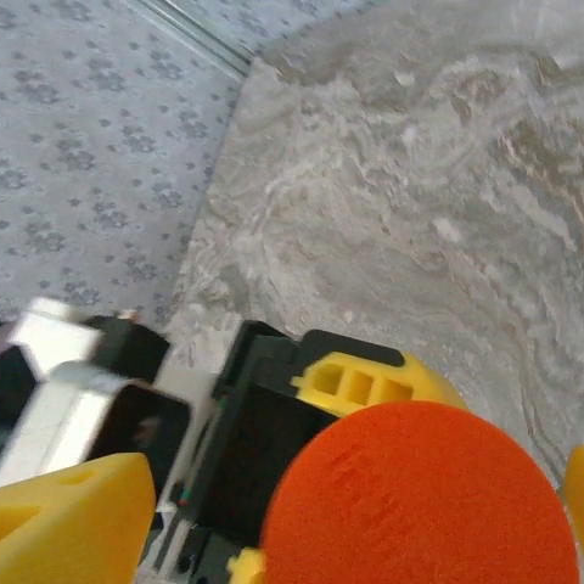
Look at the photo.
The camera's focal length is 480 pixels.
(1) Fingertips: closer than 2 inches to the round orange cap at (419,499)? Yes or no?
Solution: yes
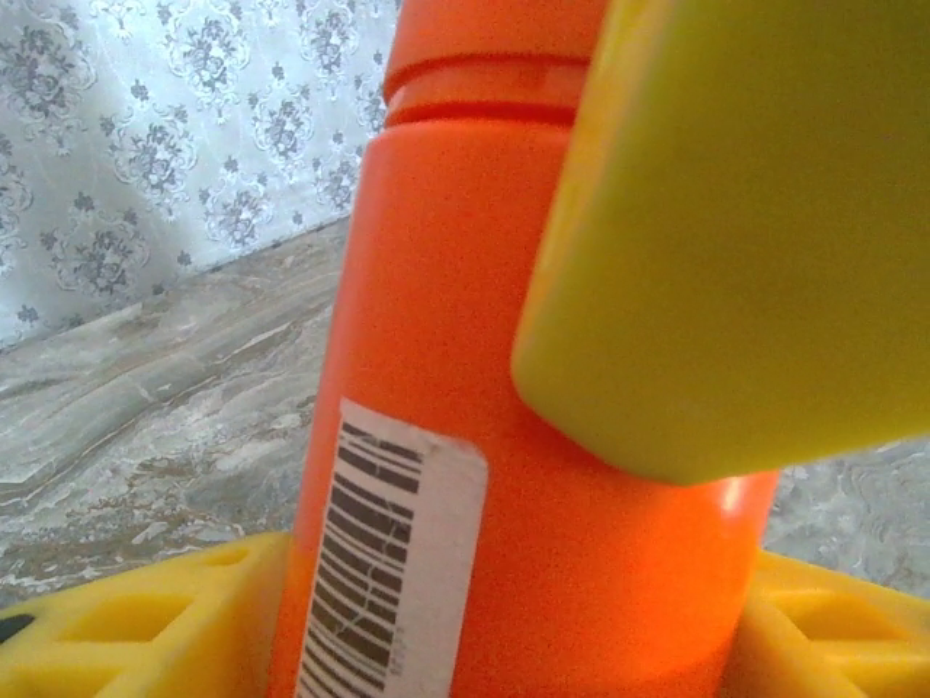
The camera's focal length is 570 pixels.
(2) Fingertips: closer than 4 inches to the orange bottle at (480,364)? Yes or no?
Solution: yes
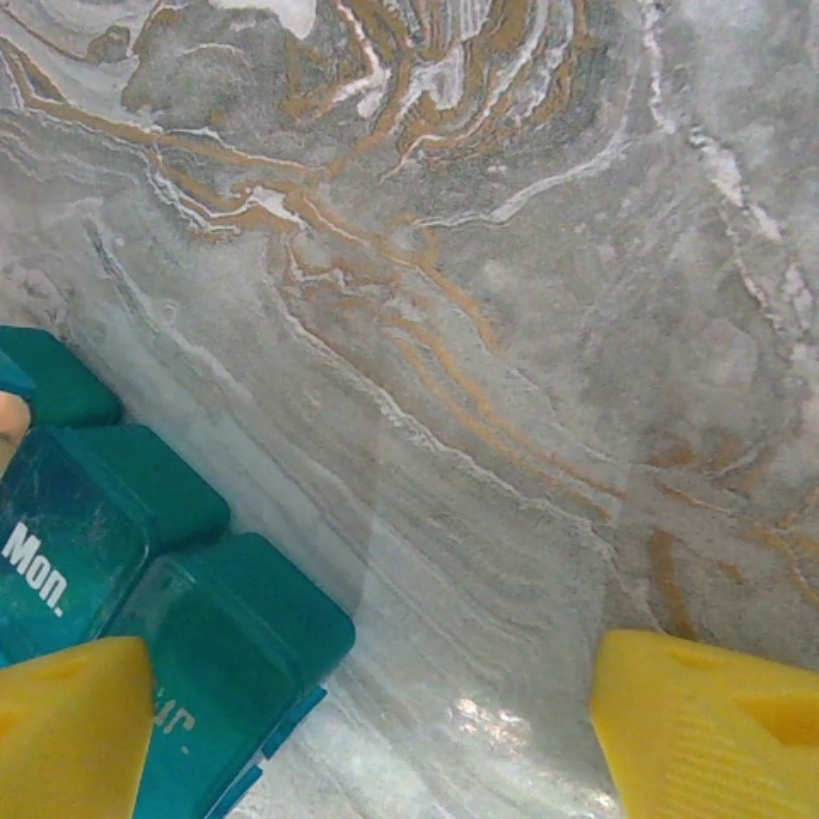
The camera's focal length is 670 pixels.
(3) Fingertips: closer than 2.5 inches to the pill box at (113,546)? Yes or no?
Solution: yes
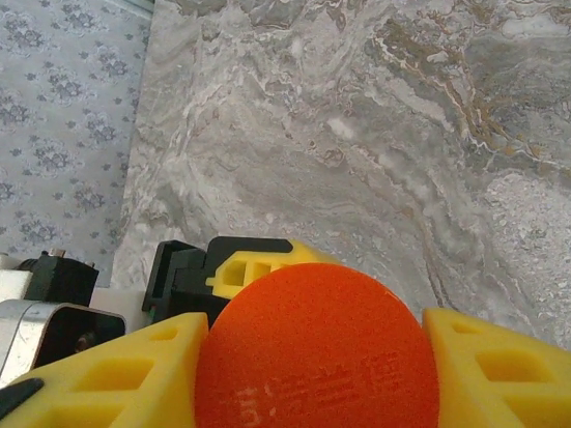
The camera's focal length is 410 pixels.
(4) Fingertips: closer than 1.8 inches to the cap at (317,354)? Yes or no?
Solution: yes
